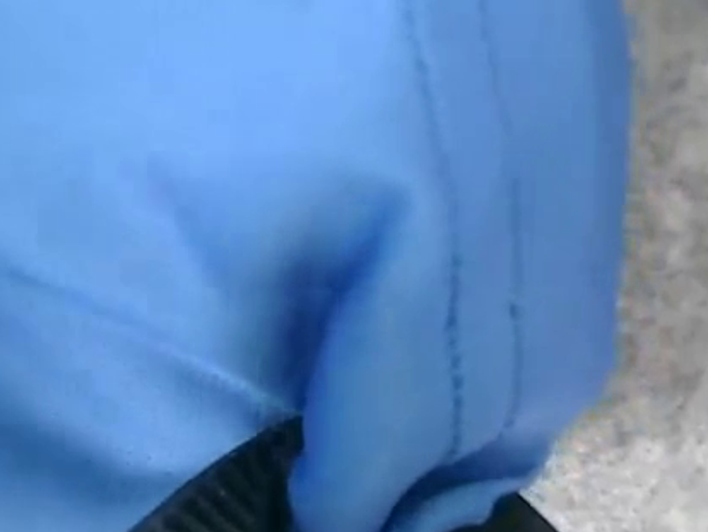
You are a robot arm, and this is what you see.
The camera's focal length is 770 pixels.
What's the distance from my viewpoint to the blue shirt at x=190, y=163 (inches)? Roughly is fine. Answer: 5
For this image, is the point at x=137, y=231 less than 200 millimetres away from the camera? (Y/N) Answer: Y
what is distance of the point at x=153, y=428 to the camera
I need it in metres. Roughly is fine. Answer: 0.14
